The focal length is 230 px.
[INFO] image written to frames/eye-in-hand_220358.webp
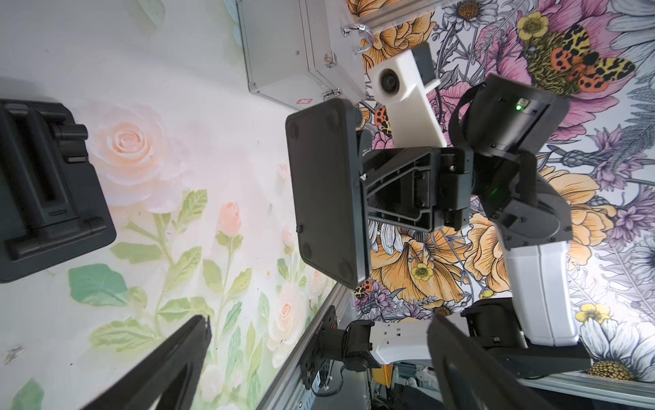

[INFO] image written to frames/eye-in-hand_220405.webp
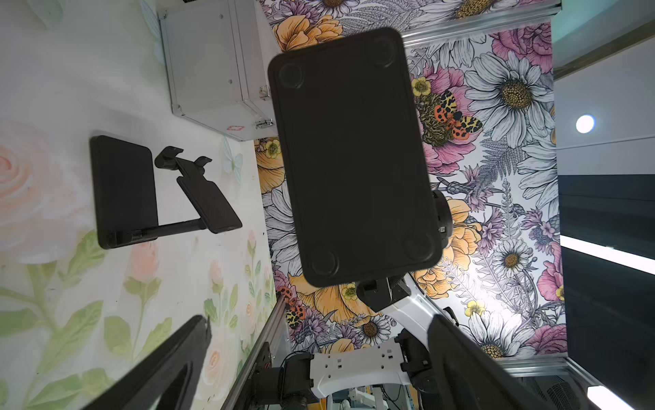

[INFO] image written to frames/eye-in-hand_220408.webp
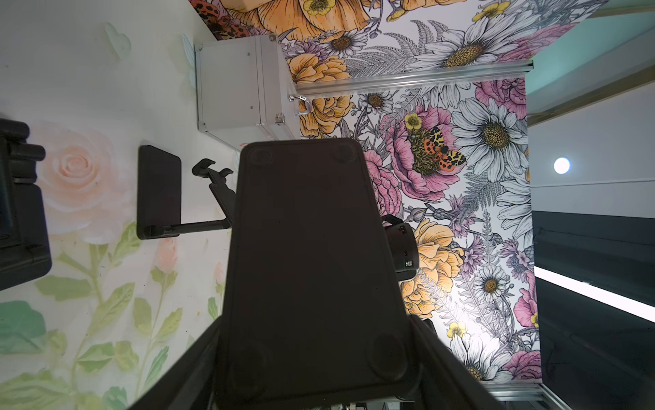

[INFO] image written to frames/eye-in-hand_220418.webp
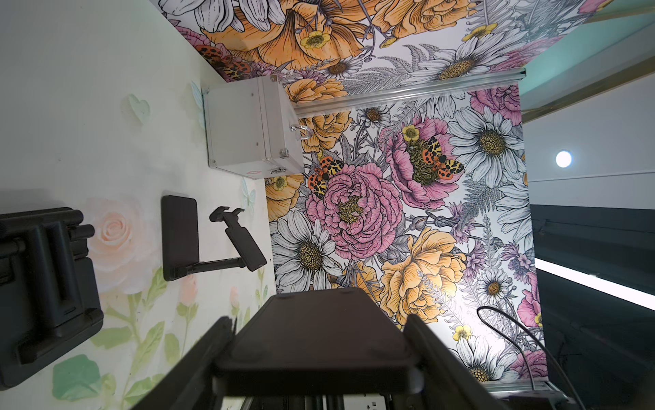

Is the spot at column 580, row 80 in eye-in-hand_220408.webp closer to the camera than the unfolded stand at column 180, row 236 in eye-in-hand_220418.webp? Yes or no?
No.
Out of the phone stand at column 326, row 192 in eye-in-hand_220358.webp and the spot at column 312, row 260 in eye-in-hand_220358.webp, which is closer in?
phone stand at column 326, row 192 in eye-in-hand_220358.webp
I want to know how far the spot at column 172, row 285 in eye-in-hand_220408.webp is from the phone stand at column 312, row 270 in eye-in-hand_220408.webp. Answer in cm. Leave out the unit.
33.9
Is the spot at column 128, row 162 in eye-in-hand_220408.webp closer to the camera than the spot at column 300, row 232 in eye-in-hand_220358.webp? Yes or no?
No.
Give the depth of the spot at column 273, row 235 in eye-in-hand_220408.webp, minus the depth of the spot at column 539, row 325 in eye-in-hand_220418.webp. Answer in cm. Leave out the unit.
-75.4
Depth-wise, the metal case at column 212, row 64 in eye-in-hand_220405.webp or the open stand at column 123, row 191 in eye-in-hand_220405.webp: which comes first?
open stand
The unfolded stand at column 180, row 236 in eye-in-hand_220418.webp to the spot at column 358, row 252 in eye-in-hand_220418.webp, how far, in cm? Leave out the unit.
65.4
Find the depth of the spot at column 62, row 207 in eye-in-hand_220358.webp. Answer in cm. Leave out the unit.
17.0
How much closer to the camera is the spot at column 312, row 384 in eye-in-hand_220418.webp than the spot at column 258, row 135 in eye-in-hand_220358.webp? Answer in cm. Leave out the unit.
36.0
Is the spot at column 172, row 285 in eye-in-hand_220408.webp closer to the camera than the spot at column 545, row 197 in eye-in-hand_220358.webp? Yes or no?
No.
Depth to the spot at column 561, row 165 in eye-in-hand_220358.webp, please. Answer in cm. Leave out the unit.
59.4
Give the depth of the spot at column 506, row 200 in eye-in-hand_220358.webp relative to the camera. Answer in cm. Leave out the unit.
23.2
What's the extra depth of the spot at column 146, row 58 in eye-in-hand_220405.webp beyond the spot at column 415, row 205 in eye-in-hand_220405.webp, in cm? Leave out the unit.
21.7
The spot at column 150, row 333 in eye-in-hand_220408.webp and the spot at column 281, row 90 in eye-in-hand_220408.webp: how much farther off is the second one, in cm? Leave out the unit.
13.4
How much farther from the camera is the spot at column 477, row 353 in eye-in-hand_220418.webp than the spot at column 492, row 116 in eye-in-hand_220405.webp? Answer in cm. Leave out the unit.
12.8
